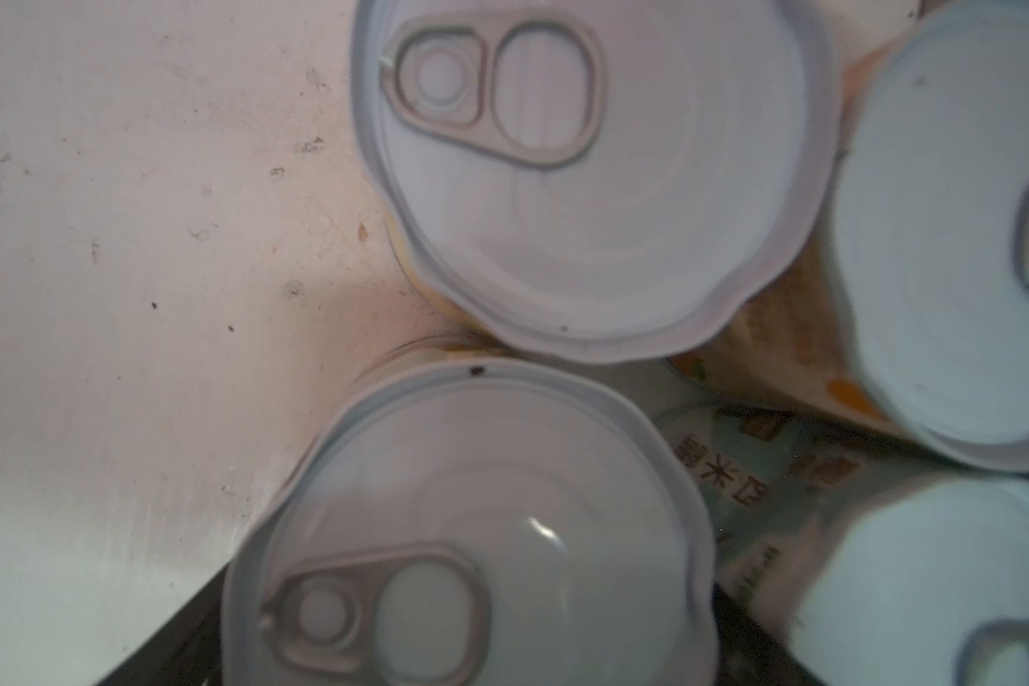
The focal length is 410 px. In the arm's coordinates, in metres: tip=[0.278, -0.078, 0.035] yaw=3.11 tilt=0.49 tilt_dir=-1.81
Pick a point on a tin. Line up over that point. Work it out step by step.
Tin: at (599, 118)
Going straight down, the gripper lands at: (451, 557)
Error right in the image ≈ 0.018 m
Error up in the image ≈ 0.079 m
Image right, in the arm's axes = (cos(yaw), sin(yaw)) = (cos(3.11), sin(3.11)) = (-1.000, 0.032)
Image up, in the arm's axes = (-sin(yaw), cos(yaw)) = (-0.032, -1.000)
Move = error right * image right + error up * image up = 0.018 * (-1.000, 0.032) + 0.079 * (-0.032, -1.000) = (-0.021, -0.078) m
New position = tip + move = (0.278, -0.078) + (-0.021, -0.078) = (0.257, -0.156) m
Length of the move = sqrt((-0.021)^2 + (-0.078)^2) = 0.081 m
Lined up already (within 0.02 m)? 0.081 >= 0.02, so no
